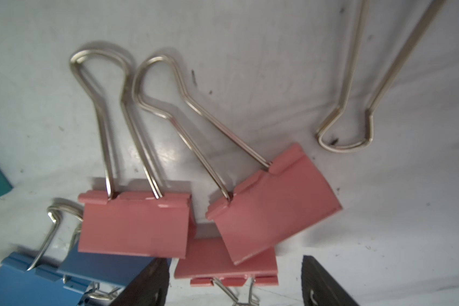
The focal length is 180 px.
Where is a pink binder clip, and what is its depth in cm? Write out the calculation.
Position in the image: (207, 266)
Endpoints: (177, 264), (278, 282)
Span in the image = √((278 − 177)² + (282 − 264)²) = 103 px
Actual span ≈ 5.2 cm
Distance = focal length × actual span ÷ span in the image = 180 × 5.2 ÷ 103 = 9.1 cm
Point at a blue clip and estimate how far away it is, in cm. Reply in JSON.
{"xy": [25, 295], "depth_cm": 11.8}
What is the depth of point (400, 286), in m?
0.114
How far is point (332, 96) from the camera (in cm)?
6.1
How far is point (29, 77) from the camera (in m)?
0.063
